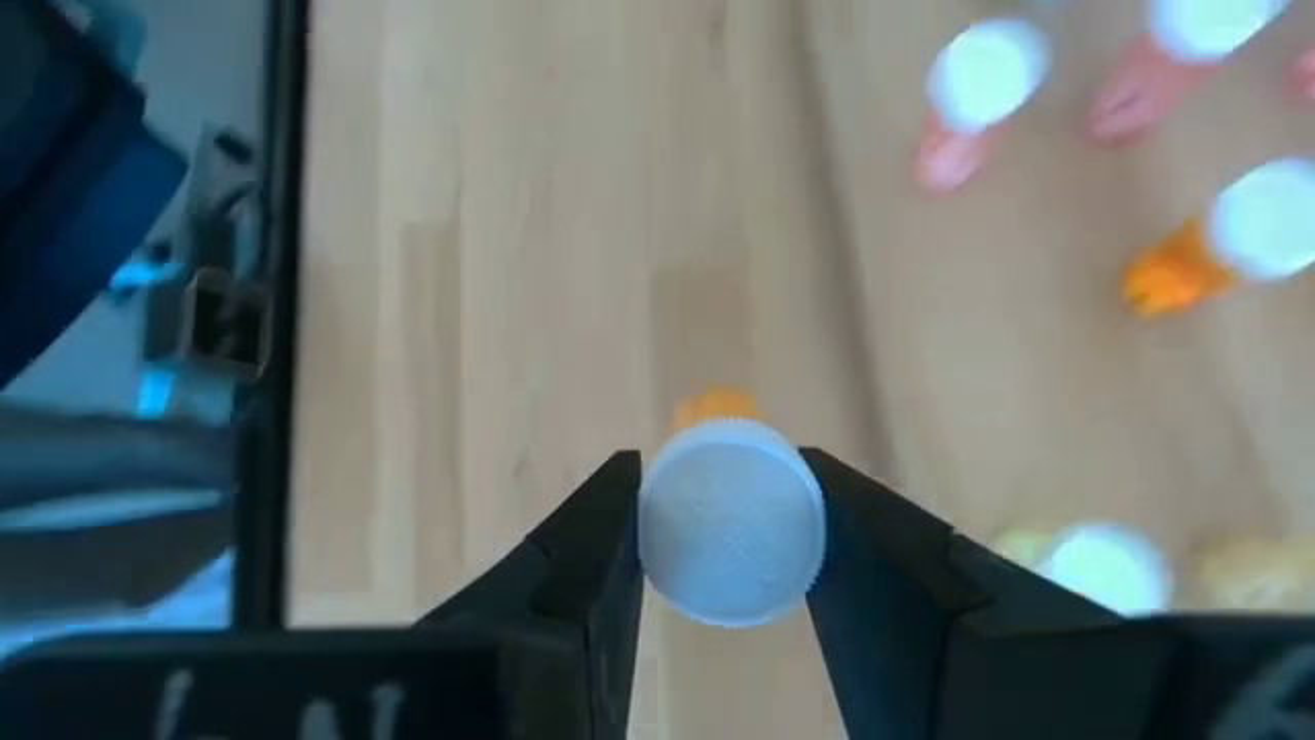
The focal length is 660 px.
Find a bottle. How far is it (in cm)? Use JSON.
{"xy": [1240, 245], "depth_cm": 16.6}
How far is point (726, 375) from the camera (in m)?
0.295
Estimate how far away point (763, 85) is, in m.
0.316
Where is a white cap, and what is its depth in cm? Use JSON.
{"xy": [732, 512], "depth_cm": 8.6}
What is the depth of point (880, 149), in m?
0.253
